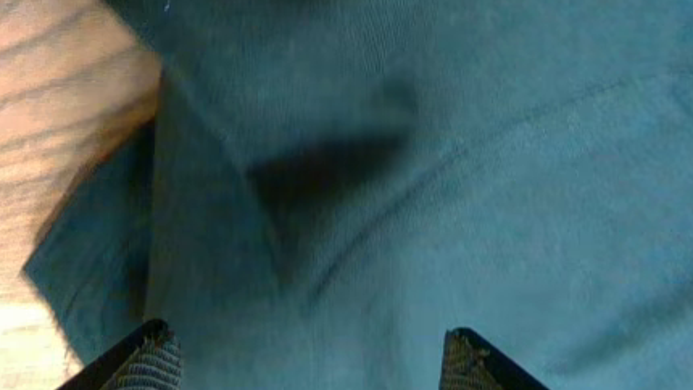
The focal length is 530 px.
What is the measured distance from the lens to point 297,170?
153 mm

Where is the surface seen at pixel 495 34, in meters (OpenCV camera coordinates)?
(0.037, -0.041, 0.132)

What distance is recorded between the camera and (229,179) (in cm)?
15.3

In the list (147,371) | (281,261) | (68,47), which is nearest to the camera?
(147,371)

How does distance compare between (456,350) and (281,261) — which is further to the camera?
(281,261)

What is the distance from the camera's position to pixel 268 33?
129 millimetres

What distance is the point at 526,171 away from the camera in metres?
0.159

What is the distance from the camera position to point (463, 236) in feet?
0.561

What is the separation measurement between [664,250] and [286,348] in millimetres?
133

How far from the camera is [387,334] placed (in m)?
0.196

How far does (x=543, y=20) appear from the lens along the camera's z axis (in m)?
0.131

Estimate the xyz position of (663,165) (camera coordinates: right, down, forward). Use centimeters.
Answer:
(9.4, -0.9, 16.2)

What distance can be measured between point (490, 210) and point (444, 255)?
0.071 feet

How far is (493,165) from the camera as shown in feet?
0.511

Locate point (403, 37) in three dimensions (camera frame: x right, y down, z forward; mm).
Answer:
(14, -40, 132)

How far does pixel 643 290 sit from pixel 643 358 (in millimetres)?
39

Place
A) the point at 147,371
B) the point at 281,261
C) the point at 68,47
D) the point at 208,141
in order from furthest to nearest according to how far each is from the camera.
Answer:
the point at 281,261
the point at 208,141
the point at 68,47
the point at 147,371

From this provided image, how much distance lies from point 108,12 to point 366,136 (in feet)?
0.243

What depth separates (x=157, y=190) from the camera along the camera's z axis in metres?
0.151

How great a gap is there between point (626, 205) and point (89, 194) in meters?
0.165

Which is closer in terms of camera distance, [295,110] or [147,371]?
[147,371]

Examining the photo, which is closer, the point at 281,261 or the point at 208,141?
the point at 208,141
